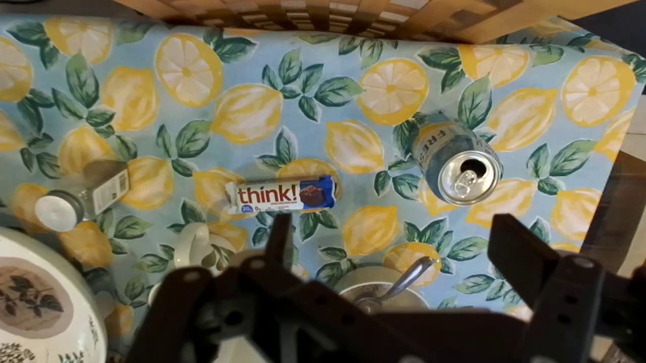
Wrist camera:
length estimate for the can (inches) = 3.7
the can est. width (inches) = 2.4
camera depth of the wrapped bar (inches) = 17.8
